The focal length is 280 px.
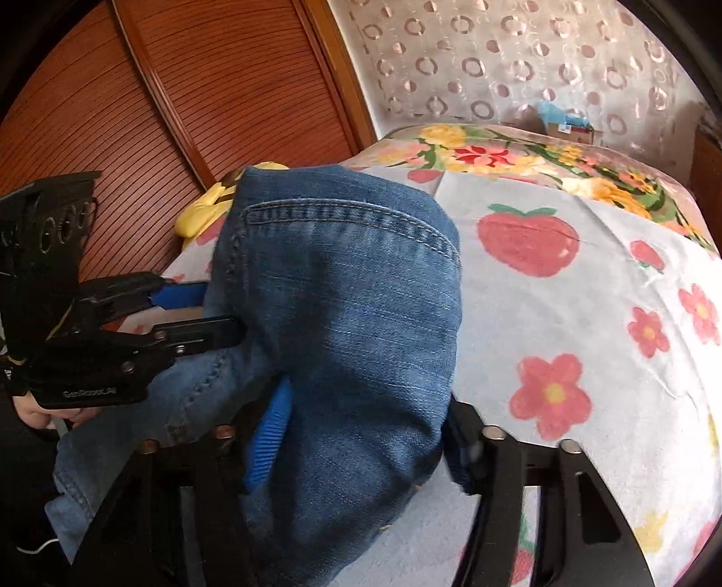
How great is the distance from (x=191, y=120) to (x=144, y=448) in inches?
32.82

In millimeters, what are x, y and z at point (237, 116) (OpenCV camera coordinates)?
(-361, -587, 648)

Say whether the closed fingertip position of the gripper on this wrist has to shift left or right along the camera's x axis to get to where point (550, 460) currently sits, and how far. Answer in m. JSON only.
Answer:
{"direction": "right", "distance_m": 0.059}

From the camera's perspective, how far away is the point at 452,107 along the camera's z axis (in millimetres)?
1496

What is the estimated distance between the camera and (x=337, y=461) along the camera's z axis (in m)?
0.096

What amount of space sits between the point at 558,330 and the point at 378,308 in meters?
0.134

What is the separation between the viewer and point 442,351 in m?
0.104

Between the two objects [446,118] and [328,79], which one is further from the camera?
[446,118]

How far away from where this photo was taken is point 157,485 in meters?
0.054

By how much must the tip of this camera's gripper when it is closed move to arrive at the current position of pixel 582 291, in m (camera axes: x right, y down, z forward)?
(0.166, -0.052, 0.033)

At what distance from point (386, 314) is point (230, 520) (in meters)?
0.082

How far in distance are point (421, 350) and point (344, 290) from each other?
0.116ft

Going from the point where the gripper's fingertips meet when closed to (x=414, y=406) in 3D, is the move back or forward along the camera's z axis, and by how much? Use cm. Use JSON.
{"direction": "back", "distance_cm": 3.6}

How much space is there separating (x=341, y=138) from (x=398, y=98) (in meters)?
1.105

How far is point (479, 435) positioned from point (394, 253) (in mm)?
70

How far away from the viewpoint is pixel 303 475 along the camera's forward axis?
9.6 centimetres

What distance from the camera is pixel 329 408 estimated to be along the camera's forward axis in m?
0.104

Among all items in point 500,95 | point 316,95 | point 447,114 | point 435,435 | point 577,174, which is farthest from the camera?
point 447,114

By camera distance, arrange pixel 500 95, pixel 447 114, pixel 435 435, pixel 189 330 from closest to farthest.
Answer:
pixel 435 435
pixel 189 330
pixel 500 95
pixel 447 114

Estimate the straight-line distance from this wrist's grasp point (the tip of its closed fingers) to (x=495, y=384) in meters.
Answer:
0.080

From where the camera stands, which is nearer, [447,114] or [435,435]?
[435,435]

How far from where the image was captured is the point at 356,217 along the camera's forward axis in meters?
0.102

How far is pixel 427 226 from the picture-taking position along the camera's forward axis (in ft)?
0.343

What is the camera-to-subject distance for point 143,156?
1.592 feet

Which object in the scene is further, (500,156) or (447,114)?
(447,114)

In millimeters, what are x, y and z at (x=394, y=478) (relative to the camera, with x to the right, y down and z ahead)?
(14, 62, 92)

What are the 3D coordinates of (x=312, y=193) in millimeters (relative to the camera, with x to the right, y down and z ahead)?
(-19, -48, 108)
